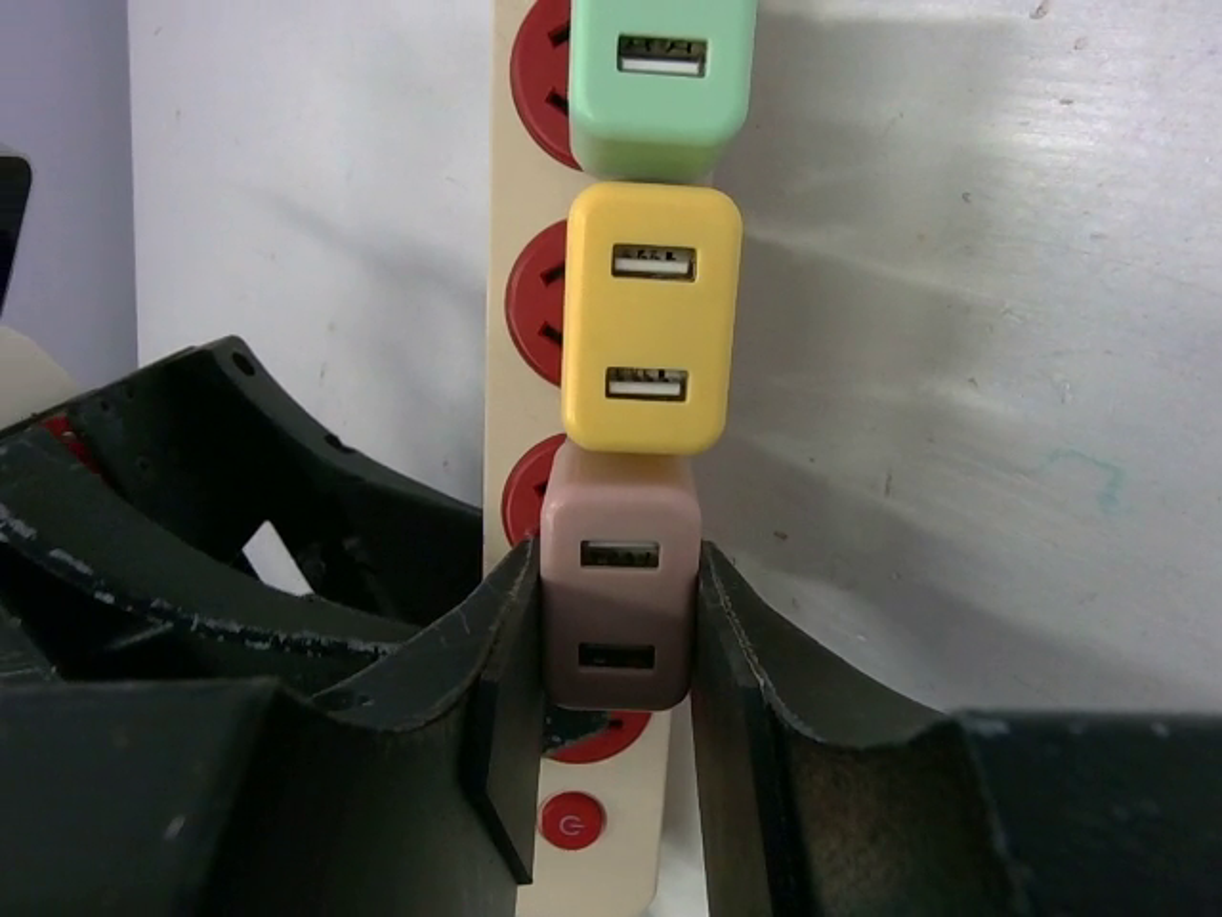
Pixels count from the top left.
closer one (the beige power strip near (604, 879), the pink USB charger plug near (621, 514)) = The pink USB charger plug
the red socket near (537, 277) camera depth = 15.2cm
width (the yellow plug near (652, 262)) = 2.5cm
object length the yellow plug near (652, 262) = 3.9cm
